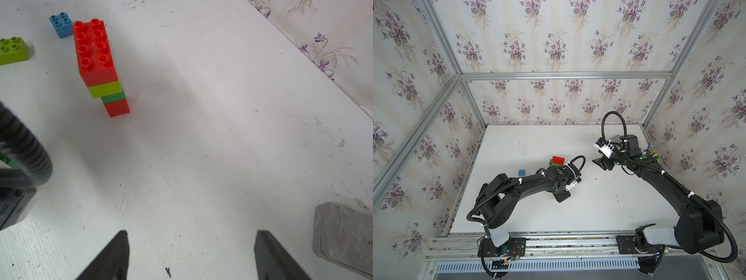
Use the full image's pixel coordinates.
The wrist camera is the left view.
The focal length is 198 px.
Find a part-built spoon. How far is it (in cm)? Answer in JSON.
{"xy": [98, 61], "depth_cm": 19.4}
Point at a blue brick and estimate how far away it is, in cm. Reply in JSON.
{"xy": [61, 24], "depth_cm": 36.0}
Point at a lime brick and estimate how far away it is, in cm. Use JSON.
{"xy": [1, 50], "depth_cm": 31.8}
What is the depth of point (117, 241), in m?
0.09
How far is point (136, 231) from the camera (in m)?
0.26
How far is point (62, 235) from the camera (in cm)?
24.6
